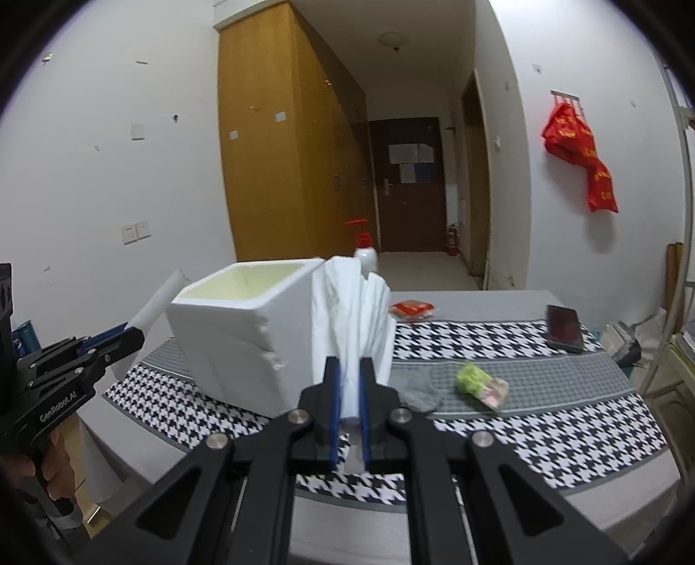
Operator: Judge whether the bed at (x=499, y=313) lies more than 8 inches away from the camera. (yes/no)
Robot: Yes
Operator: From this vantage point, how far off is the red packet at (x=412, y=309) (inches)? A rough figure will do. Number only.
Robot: 20
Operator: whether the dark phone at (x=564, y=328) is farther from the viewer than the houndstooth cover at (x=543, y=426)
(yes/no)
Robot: Yes
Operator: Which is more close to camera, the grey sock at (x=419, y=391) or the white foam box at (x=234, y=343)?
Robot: white foam box
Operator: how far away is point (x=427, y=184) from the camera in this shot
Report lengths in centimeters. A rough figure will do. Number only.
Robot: 354
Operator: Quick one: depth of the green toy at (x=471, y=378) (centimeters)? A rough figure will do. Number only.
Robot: 30
